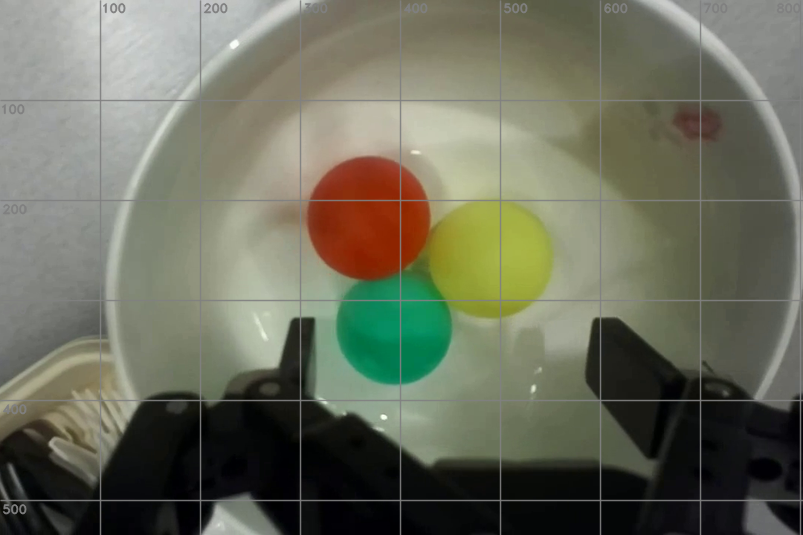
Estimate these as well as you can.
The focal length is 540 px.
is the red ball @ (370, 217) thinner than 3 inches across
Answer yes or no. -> yes
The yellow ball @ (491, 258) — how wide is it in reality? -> 1.6 inches
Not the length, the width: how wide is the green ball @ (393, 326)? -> 1.6 inches
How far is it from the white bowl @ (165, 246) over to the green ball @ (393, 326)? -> 3.2 inches
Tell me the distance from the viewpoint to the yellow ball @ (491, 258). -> 7.1 inches
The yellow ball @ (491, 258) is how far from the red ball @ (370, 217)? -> 1.7 inches
